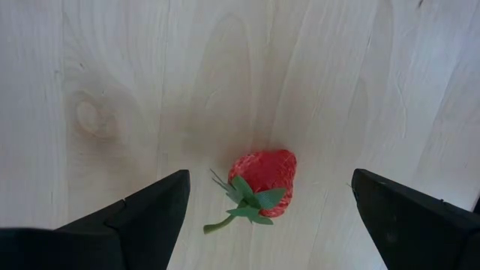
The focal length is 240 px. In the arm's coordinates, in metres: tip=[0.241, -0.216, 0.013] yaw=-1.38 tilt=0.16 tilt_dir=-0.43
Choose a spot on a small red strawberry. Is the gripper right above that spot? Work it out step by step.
Small red strawberry: pixel (261, 184)
Where the gripper would land: (264, 179)
Error right in the image ≈ -0.002 m
Error up in the image ≈ -0.001 m
Image right, in the arm's axes = (cos(yaw), sin(yaw)) = (cos(-1.38), sin(-1.38)) = (0.190, -0.982)
Image up, in the arm's axes = (-sin(yaw), cos(yaw)) = (0.982, 0.190)
Move = error right * image right + error up * image up = -0.002 * (0.190, -0.982) + (-0.001) * (0.982, 0.190) = (-0.001, 0.002) m
Target = tip + move = (0.241, -0.216) + (-0.001, 0.002) = (0.240, -0.214) m
Length of the move = sqrt((-0.001)^2 + 0.002^2) = 0.002 m
Lined up (within 0.02 m)? 0.002 < 0.02, so yes
